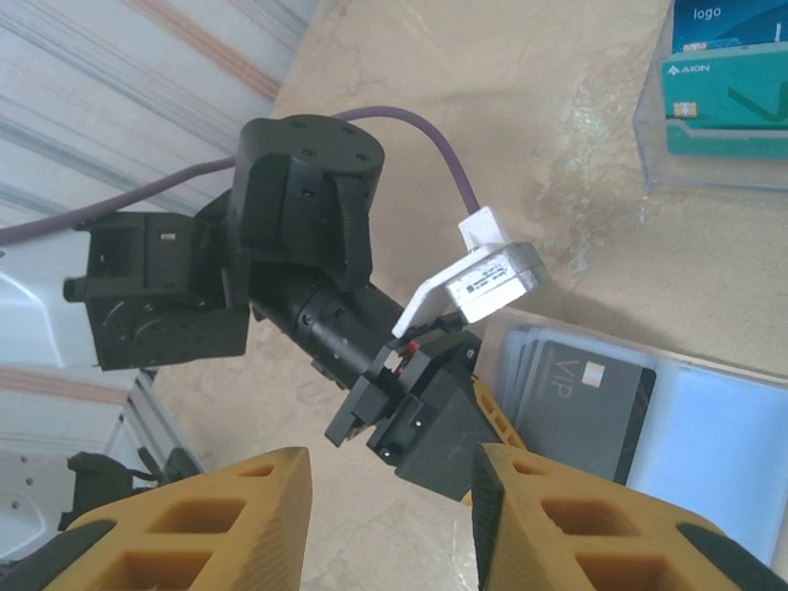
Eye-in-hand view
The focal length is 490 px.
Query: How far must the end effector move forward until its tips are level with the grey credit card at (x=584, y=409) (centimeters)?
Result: 13.3 centimeters
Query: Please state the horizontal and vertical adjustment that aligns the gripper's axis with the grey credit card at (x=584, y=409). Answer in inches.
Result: right by 3.9 inches / down by 3.8 inches
